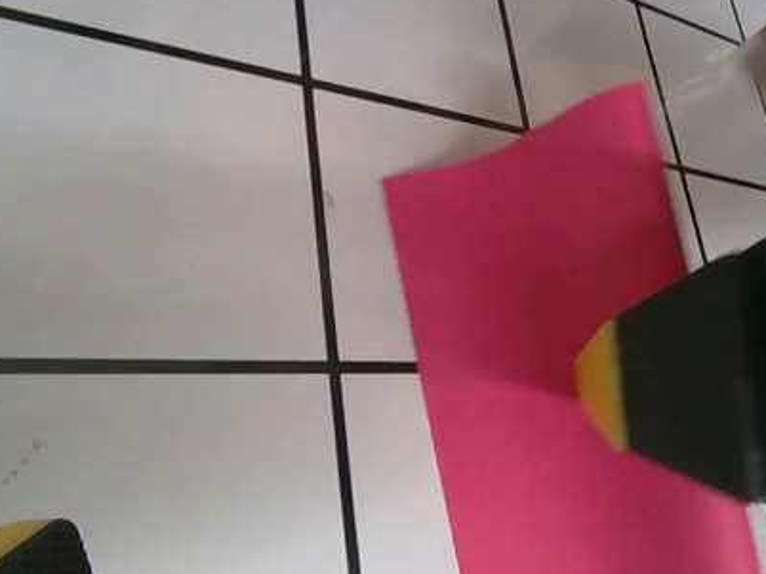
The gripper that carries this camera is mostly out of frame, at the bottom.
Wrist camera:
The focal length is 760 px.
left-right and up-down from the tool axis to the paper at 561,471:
Right by 4 centimeters, down by 8 centimeters.
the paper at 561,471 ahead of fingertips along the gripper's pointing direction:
11 centimeters.
